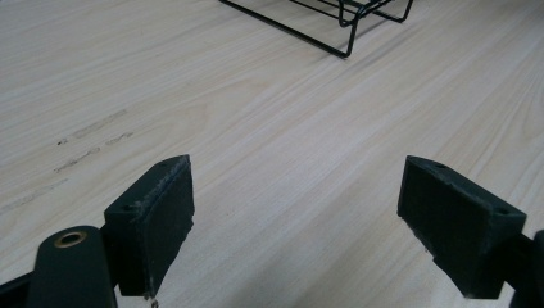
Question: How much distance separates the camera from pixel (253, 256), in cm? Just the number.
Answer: 14.7

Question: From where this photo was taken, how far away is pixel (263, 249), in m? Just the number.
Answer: 0.149

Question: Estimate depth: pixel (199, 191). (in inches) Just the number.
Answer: 6.8

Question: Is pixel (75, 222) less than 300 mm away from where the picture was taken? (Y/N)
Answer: Y

